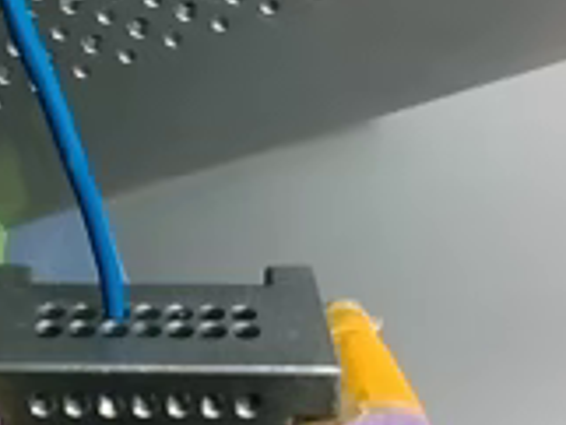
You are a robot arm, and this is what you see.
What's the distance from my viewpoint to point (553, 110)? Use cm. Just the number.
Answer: 52.8
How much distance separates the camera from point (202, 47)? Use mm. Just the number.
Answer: 418
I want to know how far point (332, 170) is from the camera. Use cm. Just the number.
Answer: 54.6
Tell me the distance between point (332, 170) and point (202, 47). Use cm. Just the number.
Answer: 14.7
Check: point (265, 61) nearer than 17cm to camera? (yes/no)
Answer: No.
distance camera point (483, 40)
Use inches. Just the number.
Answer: 16.7
